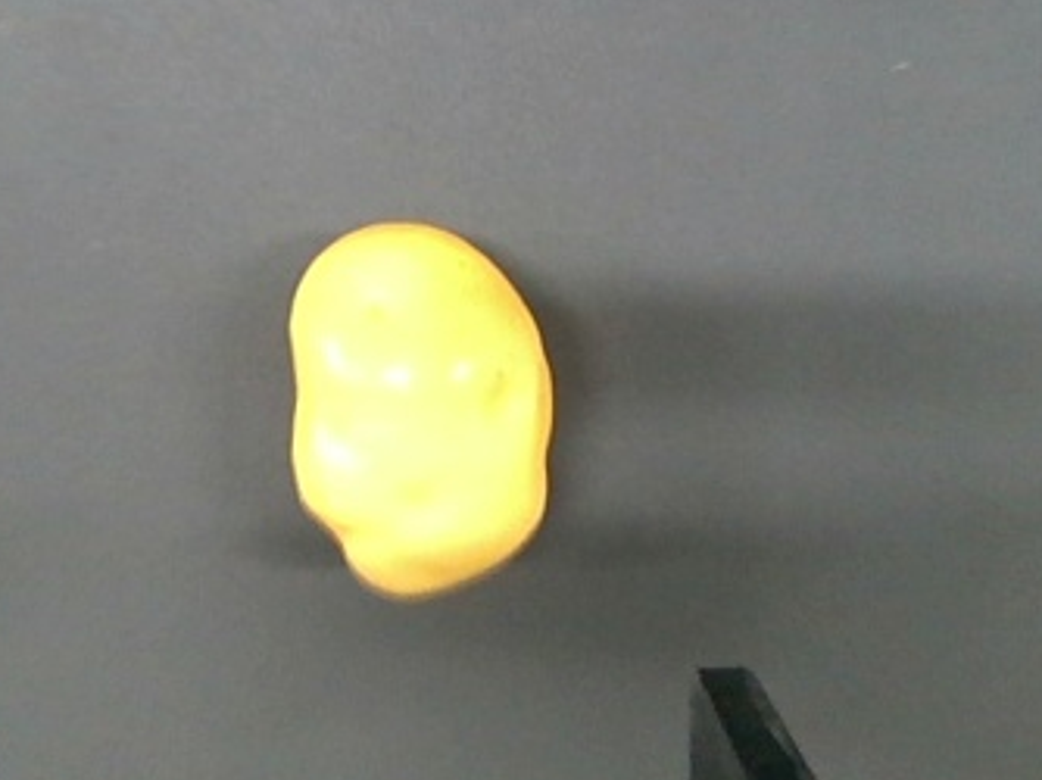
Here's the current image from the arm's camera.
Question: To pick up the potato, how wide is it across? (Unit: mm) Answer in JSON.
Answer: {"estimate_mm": 63}

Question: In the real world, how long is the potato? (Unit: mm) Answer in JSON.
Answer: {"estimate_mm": 91}

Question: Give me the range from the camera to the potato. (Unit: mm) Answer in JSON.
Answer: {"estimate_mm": 277}

